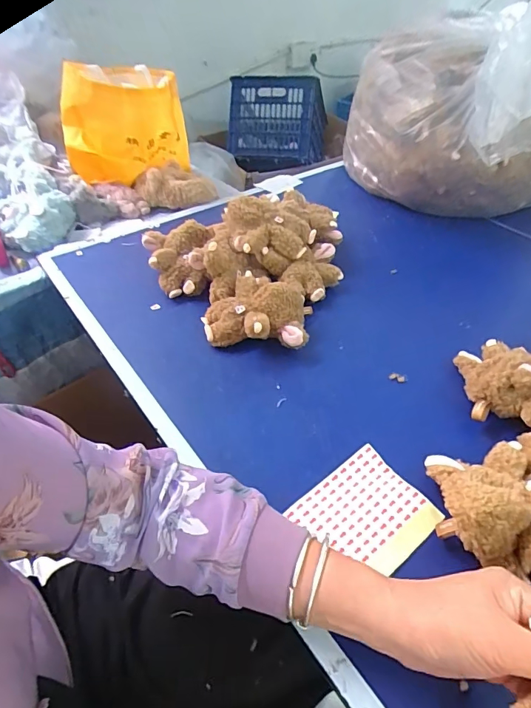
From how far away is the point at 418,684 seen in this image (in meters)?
0.314

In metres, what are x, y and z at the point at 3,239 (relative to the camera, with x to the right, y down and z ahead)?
(-0.453, -0.199, 0.730)

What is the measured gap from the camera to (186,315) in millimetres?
604

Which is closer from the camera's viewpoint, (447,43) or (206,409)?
(206,409)

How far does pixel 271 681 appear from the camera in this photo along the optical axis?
0.416 metres

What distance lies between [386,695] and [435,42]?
89.5 centimetres

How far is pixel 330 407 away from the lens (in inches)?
19.56

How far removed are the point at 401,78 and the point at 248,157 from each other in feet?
2.850

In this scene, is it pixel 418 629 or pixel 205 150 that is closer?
pixel 418 629

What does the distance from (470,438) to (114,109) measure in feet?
2.525

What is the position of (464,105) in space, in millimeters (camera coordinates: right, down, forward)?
(317, -396, 672)

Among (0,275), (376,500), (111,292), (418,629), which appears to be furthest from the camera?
(0,275)

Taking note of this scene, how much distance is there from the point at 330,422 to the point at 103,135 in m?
0.692

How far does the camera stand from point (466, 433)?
48.0 cm

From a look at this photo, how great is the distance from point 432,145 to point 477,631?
0.701 meters

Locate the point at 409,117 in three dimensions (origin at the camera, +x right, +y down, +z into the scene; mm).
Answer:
(245, -403, 718)

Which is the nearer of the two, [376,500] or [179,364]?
[376,500]

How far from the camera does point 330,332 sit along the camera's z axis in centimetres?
59.3

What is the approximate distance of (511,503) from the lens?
1.129 ft

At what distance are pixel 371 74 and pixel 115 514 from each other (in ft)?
2.912

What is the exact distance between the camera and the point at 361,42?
6.186 feet

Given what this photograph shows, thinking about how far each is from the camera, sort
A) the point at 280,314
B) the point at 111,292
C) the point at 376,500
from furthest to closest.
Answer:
1. the point at 111,292
2. the point at 280,314
3. the point at 376,500

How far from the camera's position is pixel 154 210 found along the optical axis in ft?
2.798
